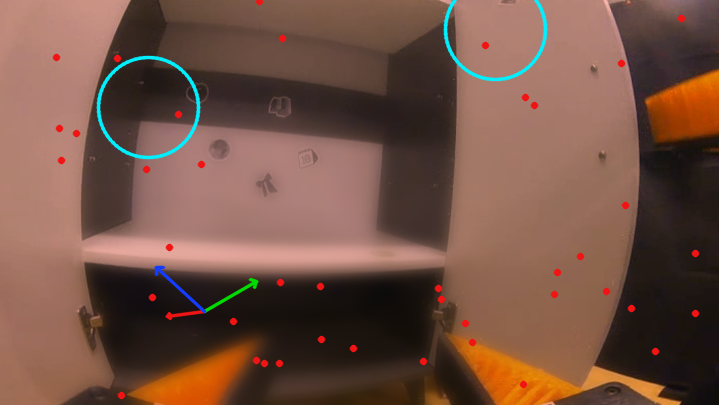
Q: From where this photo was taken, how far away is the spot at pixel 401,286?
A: 54.5 centimeters.
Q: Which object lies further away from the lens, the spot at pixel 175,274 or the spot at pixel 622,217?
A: The spot at pixel 175,274.
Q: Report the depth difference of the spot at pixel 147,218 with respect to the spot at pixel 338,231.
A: -14.1 centimeters.
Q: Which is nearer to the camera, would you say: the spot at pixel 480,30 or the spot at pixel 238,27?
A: The spot at pixel 480,30.
